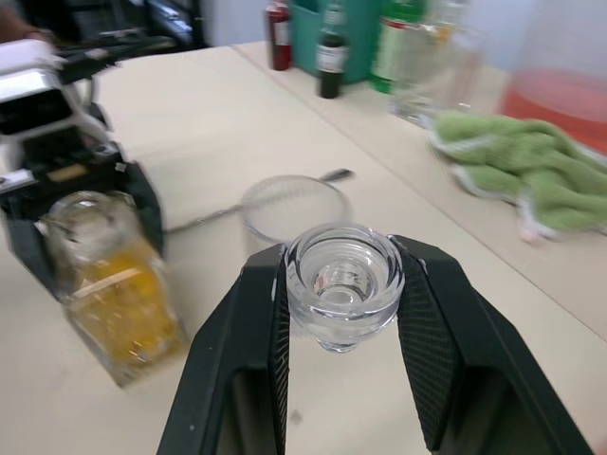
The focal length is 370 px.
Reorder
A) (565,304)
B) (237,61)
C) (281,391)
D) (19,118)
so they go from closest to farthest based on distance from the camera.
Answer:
(281,391) → (19,118) → (565,304) → (237,61)

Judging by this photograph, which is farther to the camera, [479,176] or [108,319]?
[479,176]

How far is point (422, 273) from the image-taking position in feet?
0.24

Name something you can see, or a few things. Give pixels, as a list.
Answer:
- clear glass stopper (343, 281)

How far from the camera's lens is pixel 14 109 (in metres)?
0.19

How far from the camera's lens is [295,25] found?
56.7 centimetres

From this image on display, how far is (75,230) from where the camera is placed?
0.19 metres

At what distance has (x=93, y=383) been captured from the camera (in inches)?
9.16

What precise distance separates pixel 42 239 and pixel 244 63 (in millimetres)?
533

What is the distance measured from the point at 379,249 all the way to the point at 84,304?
16.9 cm

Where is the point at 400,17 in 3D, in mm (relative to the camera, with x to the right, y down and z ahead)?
(132, -285, 508)

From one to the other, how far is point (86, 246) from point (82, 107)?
0.309 ft

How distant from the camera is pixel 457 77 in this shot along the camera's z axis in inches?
18.64

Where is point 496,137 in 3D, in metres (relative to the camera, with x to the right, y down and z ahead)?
(0.201, -0.091, 0.388)

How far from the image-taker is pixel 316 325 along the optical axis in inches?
3.28

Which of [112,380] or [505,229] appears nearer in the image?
[112,380]

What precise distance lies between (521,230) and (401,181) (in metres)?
0.13

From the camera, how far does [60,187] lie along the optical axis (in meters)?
0.23
